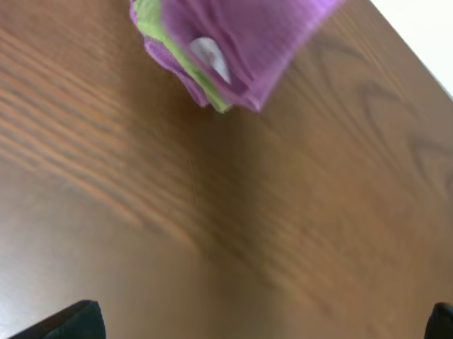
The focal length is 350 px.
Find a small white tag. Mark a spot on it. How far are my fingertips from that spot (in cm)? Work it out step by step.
Where the fingertips would meet: pixel (257, 320), depth ≈ 9.5 cm
Small white tag: pixel (205, 48), depth ≈ 24.3 cm
Forward = object depth - fingertip depth = 24.3 - 9.5 = 14.8 cm
Right of the fingertips ≈ -3.8 cm
Down from the fingertips ≈ -13.6 cm
Straight-line distance = √(forward² + right² + down²) = √(14.8² + (-3.8)² + (-13.6)²) = 20.5 cm
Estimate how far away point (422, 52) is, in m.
0.485
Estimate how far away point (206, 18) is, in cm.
25.6
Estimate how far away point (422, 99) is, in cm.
48.3
